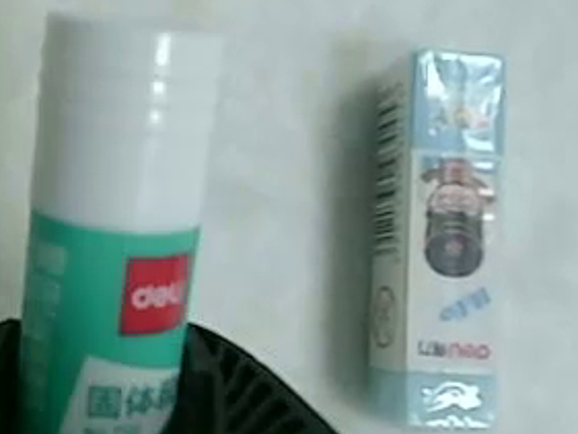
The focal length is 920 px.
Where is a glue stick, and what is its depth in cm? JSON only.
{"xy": [107, 354], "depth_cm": 11.4}
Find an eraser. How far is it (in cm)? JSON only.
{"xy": [437, 243], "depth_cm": 14.5}
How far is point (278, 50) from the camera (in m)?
0.161
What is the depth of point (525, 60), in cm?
16.6
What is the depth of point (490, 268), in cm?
14.6
